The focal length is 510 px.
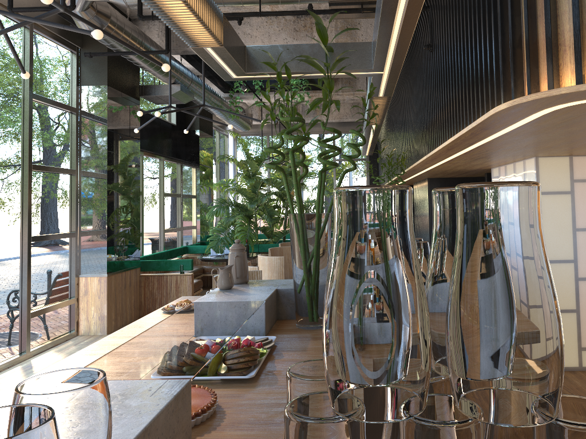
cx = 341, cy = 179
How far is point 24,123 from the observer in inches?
224

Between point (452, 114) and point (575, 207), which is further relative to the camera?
point (575, 207)

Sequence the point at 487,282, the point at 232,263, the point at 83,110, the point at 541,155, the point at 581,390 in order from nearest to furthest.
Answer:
the point at 487,282 < the point at 232,263 < the point at 581,390 < the point at 541,155 < the point at 83,110

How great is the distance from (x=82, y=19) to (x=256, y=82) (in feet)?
23.0

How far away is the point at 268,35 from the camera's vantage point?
748 centimetres

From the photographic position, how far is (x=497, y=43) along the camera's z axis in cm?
253

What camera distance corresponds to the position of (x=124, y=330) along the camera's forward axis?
2349mm

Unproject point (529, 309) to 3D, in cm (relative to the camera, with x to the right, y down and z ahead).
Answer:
(16, 11, 43)

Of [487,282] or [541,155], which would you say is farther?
[541,155]

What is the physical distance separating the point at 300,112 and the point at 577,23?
40.4 feet

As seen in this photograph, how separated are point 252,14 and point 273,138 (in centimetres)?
1061

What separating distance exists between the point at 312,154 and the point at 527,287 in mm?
14560

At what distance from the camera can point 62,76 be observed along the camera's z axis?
6.49 metres

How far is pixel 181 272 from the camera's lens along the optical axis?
7.65m

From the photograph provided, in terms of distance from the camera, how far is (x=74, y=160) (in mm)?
6647

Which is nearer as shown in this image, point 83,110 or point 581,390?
point 581,390

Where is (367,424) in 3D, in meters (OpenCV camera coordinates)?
(0.13, 1.19, 2.46)

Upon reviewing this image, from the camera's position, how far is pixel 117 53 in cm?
550

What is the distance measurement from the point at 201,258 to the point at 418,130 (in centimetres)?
500

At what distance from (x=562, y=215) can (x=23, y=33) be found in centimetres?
610

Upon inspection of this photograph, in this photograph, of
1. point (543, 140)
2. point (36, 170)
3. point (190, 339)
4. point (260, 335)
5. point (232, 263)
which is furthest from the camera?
point (36, 170)

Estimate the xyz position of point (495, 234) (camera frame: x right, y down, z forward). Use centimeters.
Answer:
(14, 5, 44)

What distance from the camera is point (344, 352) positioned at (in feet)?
1.47
